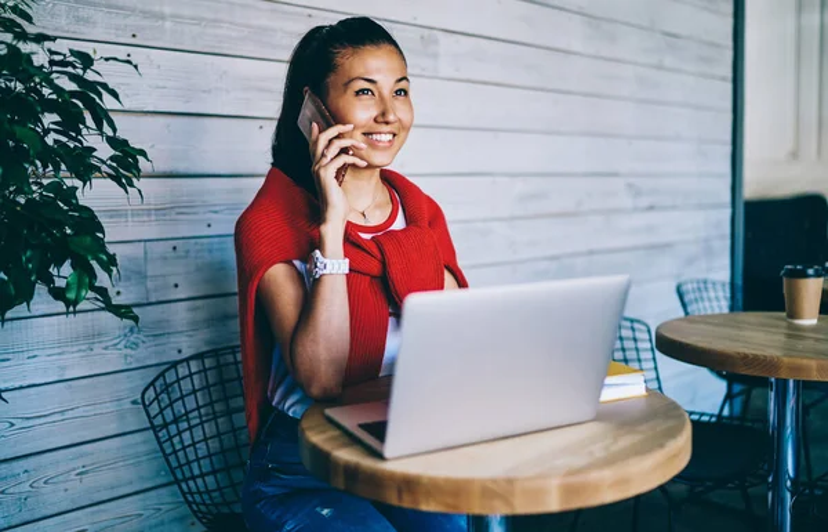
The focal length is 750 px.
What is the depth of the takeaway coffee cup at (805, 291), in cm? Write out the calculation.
Edge pixels: (803, 264), (803, 324)
True size ~ 16.1 cm
Apparent size = 324 - 264 = 60 px
Depth = focal length * true size / apparent size = 750 * 16.1 / 60 = 201.3 cm
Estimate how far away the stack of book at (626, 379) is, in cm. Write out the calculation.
Edge pixels: (601, 389), (646, 389)
True size ~ 8.1 cm
Apparent size = 646 - 601 = 45 px
Depth = focal length * true size / apparent size = 750 * 8.1 / 45 = 135.0 cm
